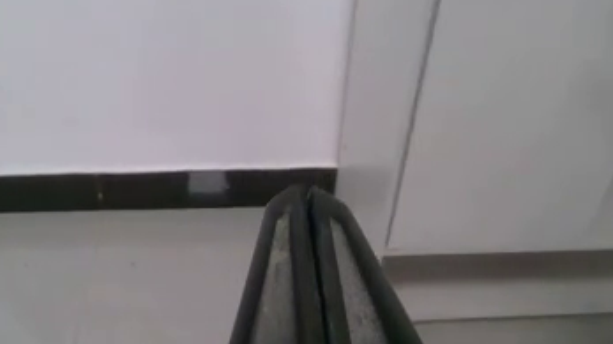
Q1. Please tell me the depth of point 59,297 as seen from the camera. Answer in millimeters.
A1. 817

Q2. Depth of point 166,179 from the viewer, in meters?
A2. 0.959

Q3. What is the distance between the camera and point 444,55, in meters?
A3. 0.582

